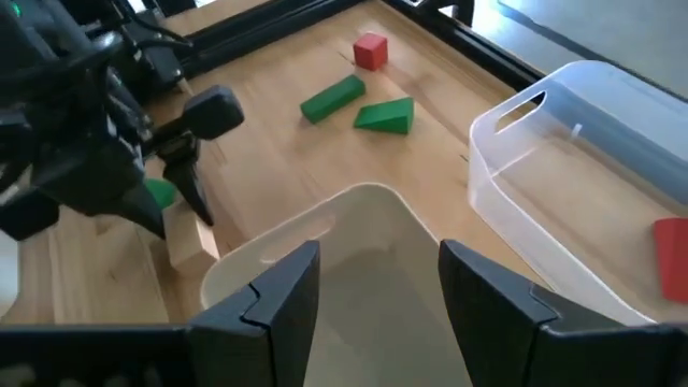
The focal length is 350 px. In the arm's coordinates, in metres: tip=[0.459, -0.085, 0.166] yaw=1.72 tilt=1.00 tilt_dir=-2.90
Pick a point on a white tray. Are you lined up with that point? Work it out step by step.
White tray: at (355, 215)
Where the gripper would land if it went straight down: (400, 364)
Error right in the picture ≈ -0.025 m
Error up in the picture ≈ 0.091 m
Picture right, in the arm's axes = (cos(yaw), sin(yaw)) = (cos(1.72), sin(1.72)) = (-0.149, 0.989)
Picture up, in the arm's axes = (-sin(yaw), cos(yaw)) = (-0.989, -0.149)
Move = error right × picture right + error up × picture up = -0.025 × (-0.149, 0.989) + 0.091 × (-0.989, -0.149) = (-0.086, -0.038) m
Target = tip + move = (0.459, -0.085) + (-0.086, -0.038) = (0.373, -0.123) m
Length of the move = √((-0.086)² + (-0.038)²) = 0.094 m
Lined up (within 0.02 m)? 0.094 ≥ 0.02, so no
